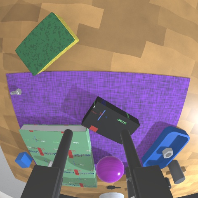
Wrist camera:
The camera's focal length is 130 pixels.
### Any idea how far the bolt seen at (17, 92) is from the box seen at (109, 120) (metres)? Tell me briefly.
Straight line: 0.189 meters.

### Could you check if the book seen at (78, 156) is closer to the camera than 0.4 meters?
Yes

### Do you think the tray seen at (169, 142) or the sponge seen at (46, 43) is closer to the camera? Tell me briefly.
The sponge, it seems.

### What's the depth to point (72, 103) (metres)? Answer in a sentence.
I'd say 0.242 meters.

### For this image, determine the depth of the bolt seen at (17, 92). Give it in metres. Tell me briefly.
0.224 meters, roughly.

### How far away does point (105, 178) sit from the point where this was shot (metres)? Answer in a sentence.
Point (105, 178) sits about 0.243 meters away.

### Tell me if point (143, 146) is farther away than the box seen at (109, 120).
Yes

